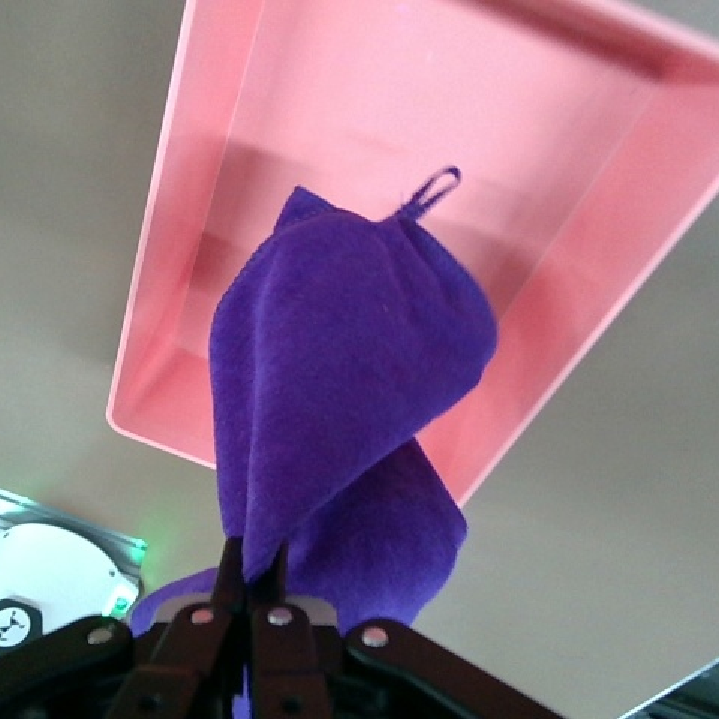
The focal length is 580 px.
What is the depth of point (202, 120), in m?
0.31
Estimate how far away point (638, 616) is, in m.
0.57
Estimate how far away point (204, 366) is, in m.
0.47
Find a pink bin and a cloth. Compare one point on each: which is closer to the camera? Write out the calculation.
Pink bin: at (595, 123), depth ≈ 33.1 cm
Cloth: at (351, 330), depth ≈ 18.6 cm
Comparison: 18.6 < 33.1
Answer: cloth
